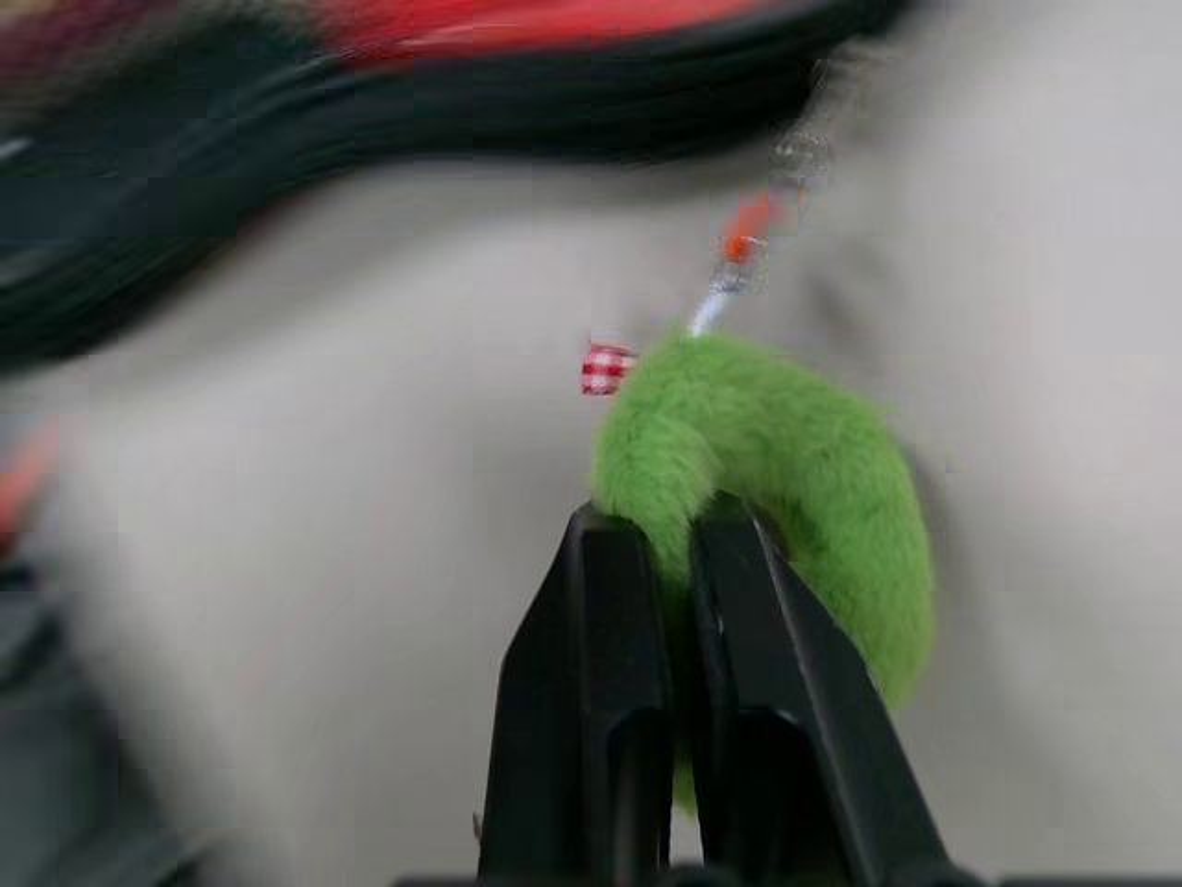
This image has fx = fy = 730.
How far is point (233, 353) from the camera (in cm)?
15.1
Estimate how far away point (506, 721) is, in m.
0.064
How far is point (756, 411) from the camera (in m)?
0.095
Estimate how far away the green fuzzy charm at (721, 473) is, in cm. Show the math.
True size ~ 4.8 cm
Edges: (607, 416), (934, 580)
Apparent size = sqrt((934 - 607)**2 + (580 - 416)**2) = 366 px
Distance = focal length * true size / apparent size = 730 * 4.8 / 366 = 9.6 cm
